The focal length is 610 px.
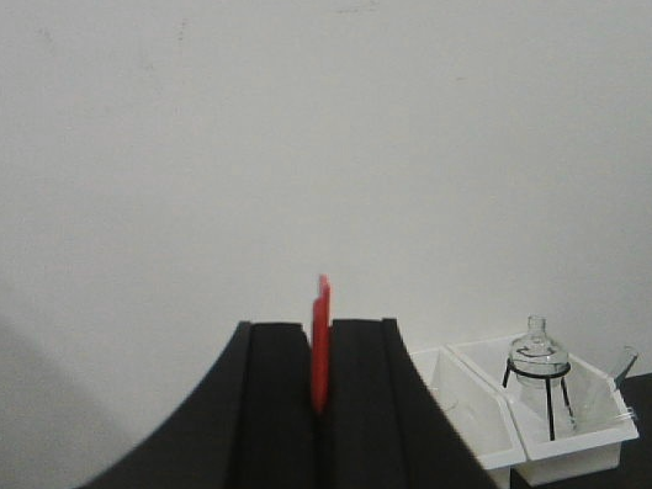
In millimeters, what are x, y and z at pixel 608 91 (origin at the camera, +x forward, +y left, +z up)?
(949, -440, 239)

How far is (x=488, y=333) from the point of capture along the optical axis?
98.4 cm

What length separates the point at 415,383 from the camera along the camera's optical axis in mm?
97

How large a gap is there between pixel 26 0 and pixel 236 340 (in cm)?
77.5

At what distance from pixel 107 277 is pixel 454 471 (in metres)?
0.803

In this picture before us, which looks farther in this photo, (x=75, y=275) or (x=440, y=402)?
(x=440, y=402)

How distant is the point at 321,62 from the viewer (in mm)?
829

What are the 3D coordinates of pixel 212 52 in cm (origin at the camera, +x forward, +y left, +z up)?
(79.1, 15.0, 25.5)

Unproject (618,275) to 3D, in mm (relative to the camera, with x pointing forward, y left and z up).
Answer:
(1023, -482, -50)

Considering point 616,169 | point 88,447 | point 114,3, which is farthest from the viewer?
point 616,169

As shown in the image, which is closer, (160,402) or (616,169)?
(160,402)

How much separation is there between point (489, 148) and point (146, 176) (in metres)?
0.505

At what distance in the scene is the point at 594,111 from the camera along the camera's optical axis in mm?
951

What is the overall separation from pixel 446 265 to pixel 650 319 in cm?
39.3

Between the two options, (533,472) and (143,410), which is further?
(143,410)

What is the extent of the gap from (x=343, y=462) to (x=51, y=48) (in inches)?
31.36

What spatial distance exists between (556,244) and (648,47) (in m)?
0.341

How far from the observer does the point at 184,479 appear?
0.235 feet

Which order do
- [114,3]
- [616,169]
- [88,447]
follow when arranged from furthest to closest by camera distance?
[616,169] > [88,447] > [114,3]

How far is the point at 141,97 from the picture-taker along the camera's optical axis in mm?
781

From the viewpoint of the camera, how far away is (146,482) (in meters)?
0.071

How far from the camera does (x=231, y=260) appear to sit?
2.805 ft

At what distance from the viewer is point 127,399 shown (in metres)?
0.858
